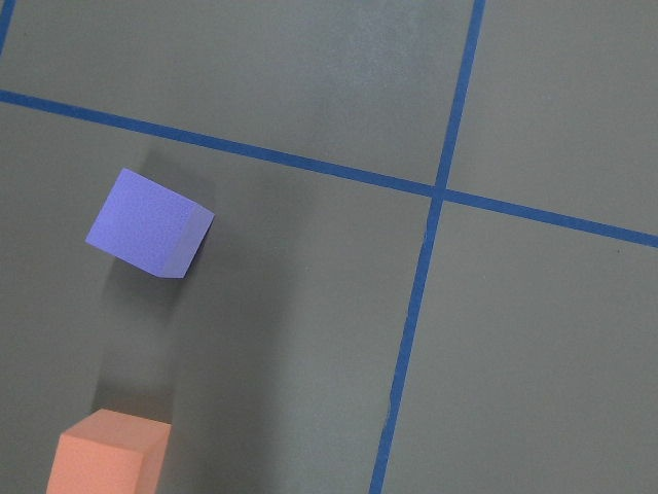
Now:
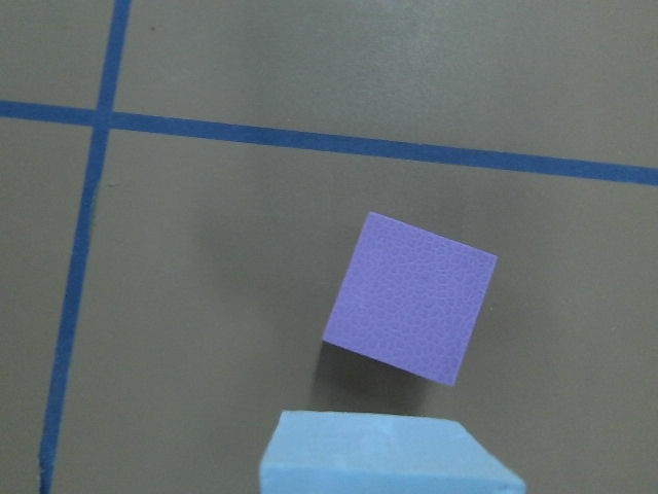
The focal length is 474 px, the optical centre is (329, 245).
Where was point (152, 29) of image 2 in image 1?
[25, 34]
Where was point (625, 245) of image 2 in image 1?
[323, 213]
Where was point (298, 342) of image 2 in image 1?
[99, 255]
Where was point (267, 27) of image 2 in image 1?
[104, 42]
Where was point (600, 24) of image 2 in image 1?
[328, 65]
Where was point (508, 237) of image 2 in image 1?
[247, 200]
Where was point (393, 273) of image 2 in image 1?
[132, 206]
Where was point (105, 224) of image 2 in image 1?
out of view
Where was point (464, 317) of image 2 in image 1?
[171, 237]
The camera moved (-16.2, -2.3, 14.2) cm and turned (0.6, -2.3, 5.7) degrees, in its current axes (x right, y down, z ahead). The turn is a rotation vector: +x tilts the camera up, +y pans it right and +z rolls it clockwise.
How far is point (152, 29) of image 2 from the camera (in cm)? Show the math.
Same point in image 1: (25, 34)
Lens distortion: small
Without the rotation = (25, 34) rotated by (-0.6, 2.3, -5.7) degrees = (34, 74)
Parallax in x = 34 - 152 = -118 px
Pixels from centre = 34 - 329 = -295 px
Depth = (focal length * move right - pixels from centre * move ahead) / parallax = (474 * (-16.2) - (-295) * 14.2) / (-118) = (-7678.8 - (-4189)) / (-118) = -3489.8 / (-118) = 29.6 cm
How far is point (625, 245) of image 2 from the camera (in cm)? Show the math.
Same point in image 1: (323, 213)
Lens distortion: small
Without the rotation = (323, 213) rotated by (-0.6, 2.3, -5.7) degrees = (339, 218)
Parallax in x = 339 - 625 = -286 px
Pixels from centre = 339 - 329 = 10 px
Depth = (focal length * move right - pixels from centre * move ahead) / parallax = (474 * (-16.2) - 10 * 14.2) / (-286) = (-7678.8 - 142) / (-286) = -7820.8 / (-286) = 27.3 cm
